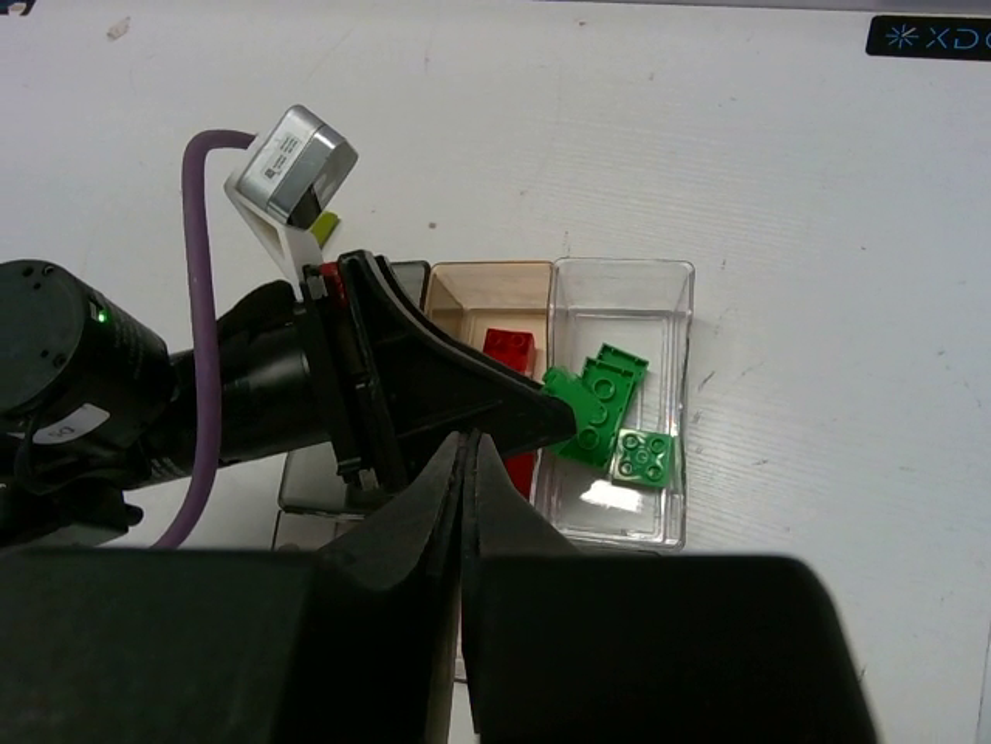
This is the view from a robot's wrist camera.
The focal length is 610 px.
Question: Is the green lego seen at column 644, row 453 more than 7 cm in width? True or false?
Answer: False

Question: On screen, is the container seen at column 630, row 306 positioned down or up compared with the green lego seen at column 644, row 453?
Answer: Up

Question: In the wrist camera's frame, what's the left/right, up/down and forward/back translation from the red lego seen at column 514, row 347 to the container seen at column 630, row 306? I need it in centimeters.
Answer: 7.7 cm right, 2.8 cm up, 0.5 cm forward

